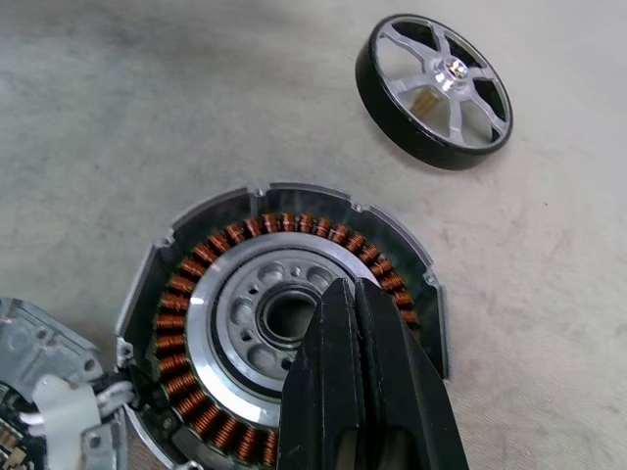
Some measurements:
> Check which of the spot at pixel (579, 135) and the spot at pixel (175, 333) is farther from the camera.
spot at pixel (579, 135)
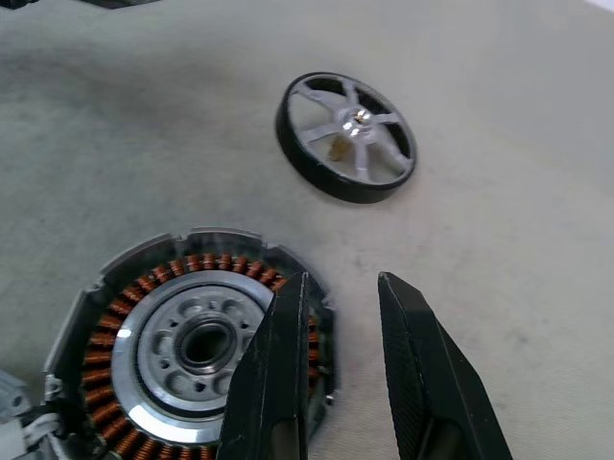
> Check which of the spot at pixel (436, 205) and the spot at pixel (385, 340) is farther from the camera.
spot at pixel (436, 205)
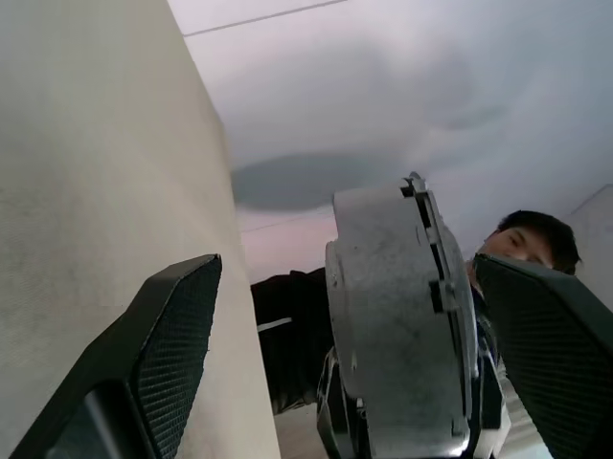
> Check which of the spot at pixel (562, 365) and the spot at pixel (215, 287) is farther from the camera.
spot at pixel (215, 287)
